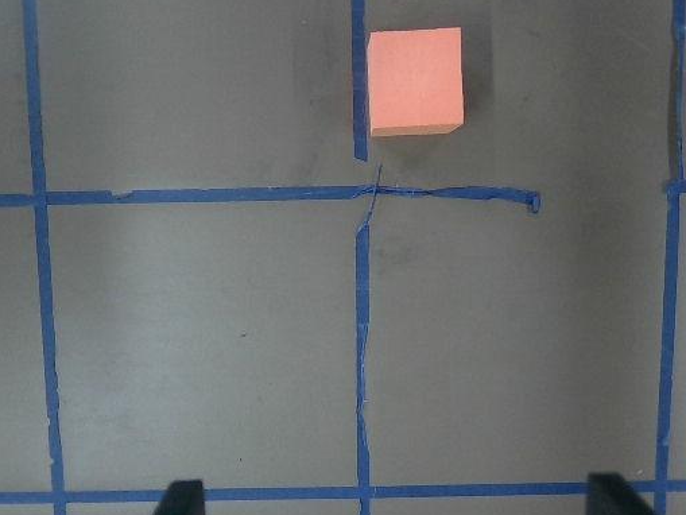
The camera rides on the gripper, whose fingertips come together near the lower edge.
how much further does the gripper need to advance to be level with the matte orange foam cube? 10.3 inches
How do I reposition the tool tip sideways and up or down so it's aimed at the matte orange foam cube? right 1.2 inches / up 6.3 inches
